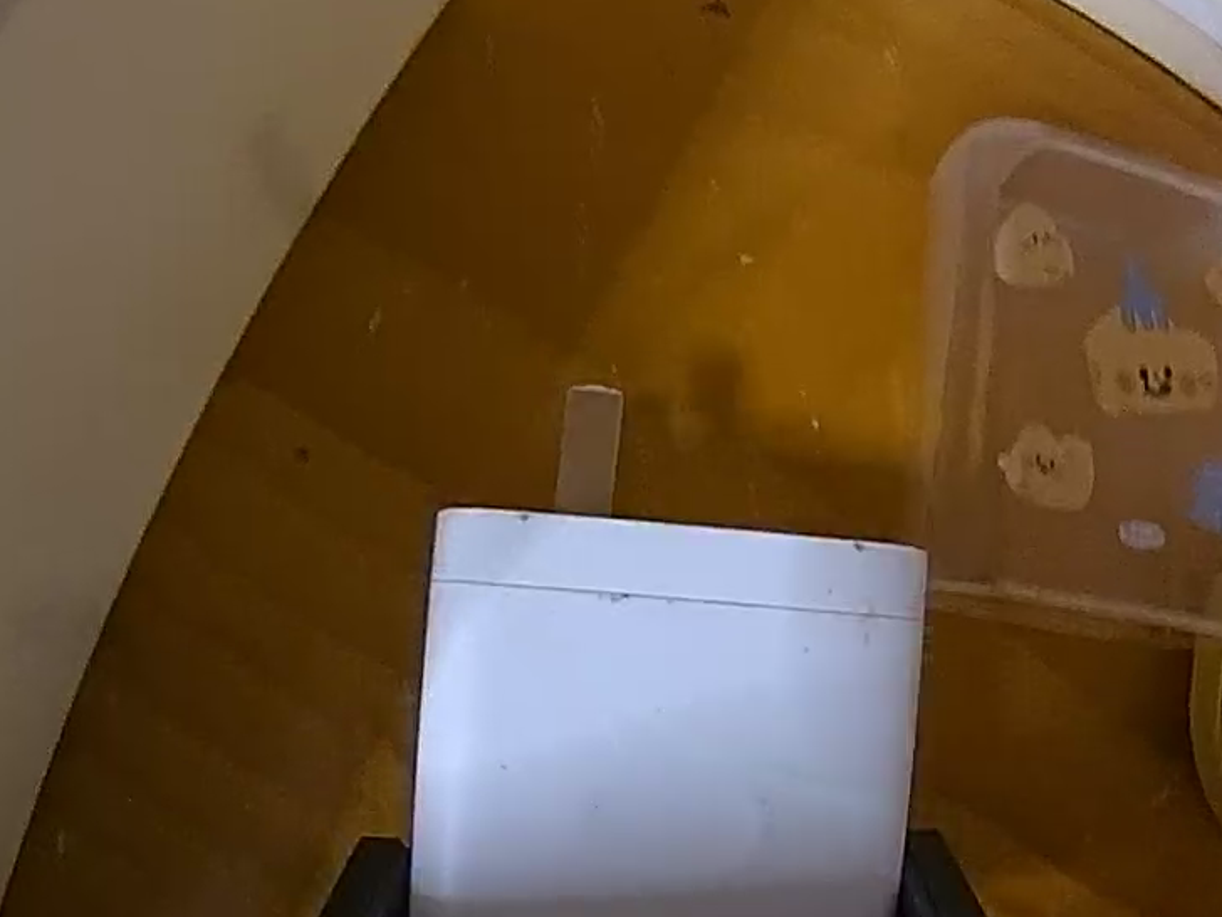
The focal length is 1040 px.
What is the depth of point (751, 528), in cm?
13.5
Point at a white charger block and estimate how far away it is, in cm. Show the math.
Location: (670, 726)
Edge pixels: (416, 765), (906, 804)
Span in pixels = √((906 - 416)² + (804 - 765)²) = 492 px
Physical span ≈ 5.0 cm
Distance from the camera = focal length × physical span / span in pixels = 1040 × 5.0 / 492 = 10.6 cm
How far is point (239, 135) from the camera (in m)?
0.10
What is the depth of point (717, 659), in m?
0.10
